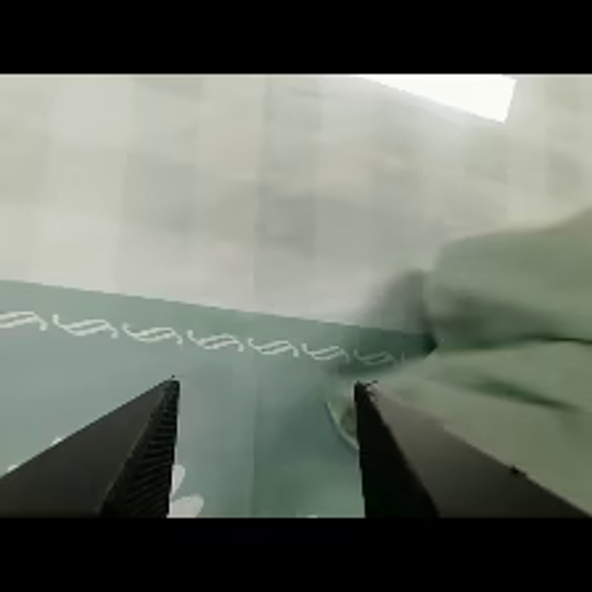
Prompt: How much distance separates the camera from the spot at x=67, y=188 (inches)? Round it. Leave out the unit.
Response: 13

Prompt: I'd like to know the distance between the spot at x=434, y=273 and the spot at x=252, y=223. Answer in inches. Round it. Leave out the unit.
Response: 5

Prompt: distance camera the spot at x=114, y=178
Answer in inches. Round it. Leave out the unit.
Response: 13

